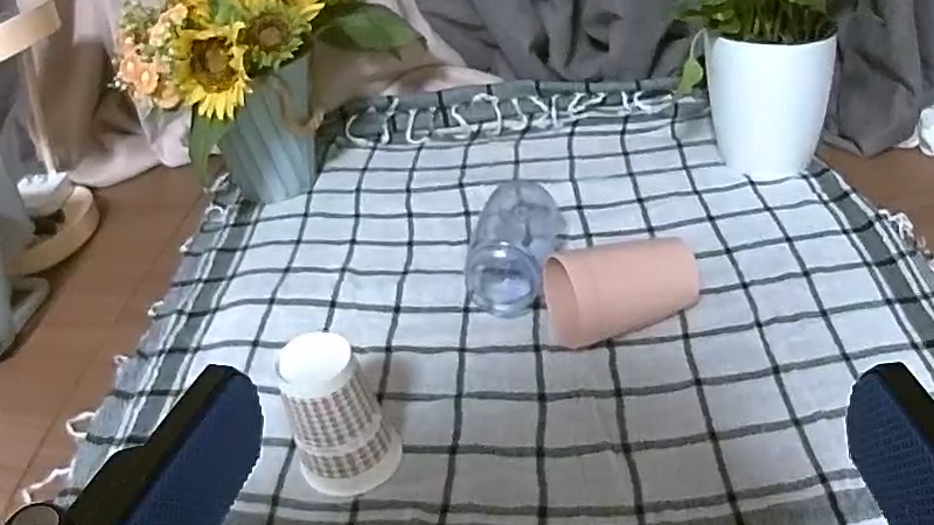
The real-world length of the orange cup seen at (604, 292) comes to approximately 11.7 cm.
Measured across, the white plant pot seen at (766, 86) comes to 12.1 cm.
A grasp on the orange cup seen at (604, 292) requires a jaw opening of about 6.7 cm.
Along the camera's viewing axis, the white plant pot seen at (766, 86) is 68.3 cm out.
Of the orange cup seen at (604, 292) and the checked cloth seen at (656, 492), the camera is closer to the checked cloth.
